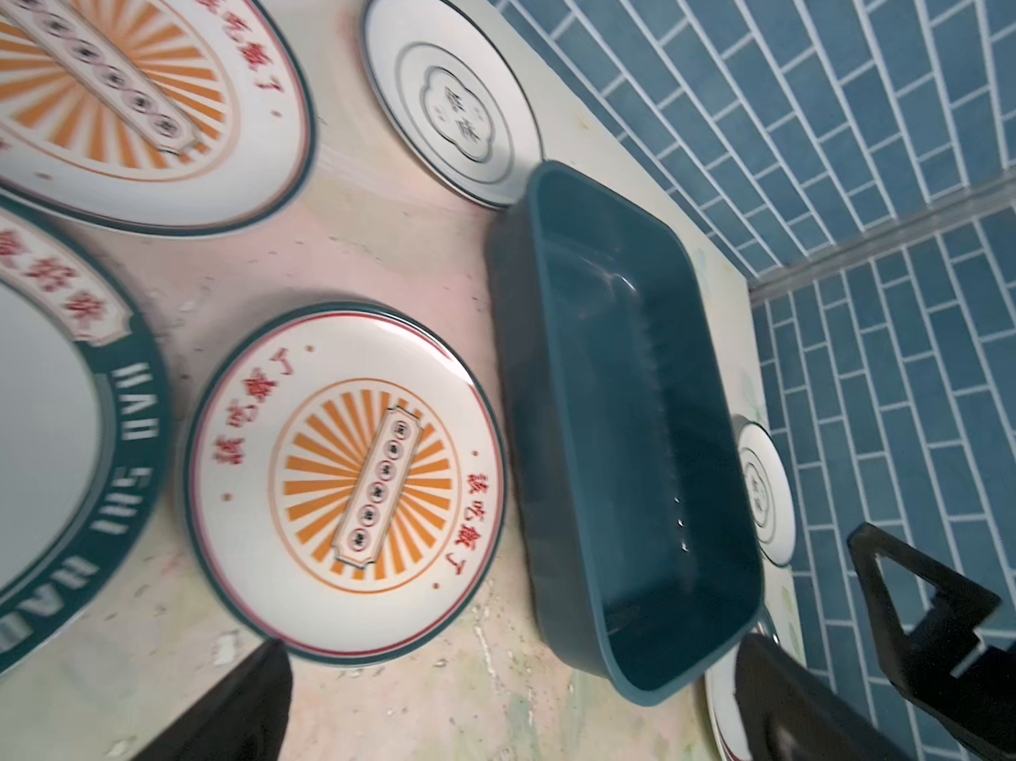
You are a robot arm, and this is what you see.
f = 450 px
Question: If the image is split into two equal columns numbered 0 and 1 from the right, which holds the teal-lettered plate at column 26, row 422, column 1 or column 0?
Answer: Column 1.

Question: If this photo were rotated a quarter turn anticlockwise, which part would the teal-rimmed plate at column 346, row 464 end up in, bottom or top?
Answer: Bottom.

